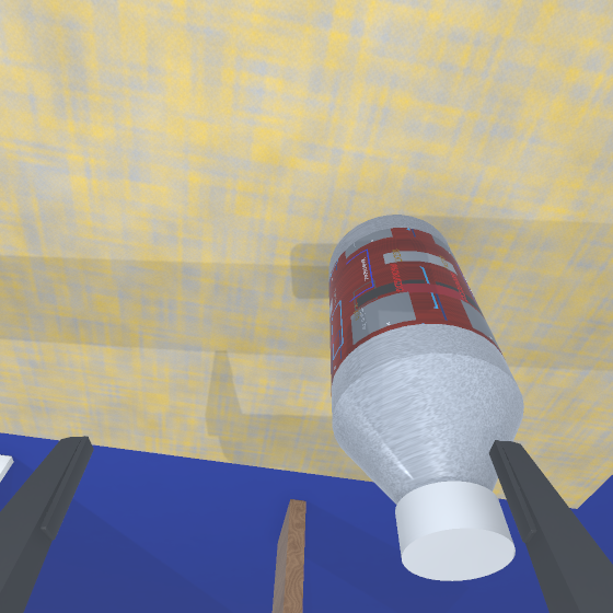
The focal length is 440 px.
Relative to the jaws, the side-to-side position of the bottle is 1.5 inches to the right.
Relative to the end effector, the spot at pixel 521,220 falls on the right.
The Euclidean distance from the gripper fingertips to the spot at pixel 55,134 is 7.1 inches.
The lateral correction needed for the spot at pixel 2,298 is to the left.
The along-axis distance from the fingertips to the spot at pixel 2,298 works out to 5.3 inches.
Judging by eye, the bottle is 5.2 inches from the camera.
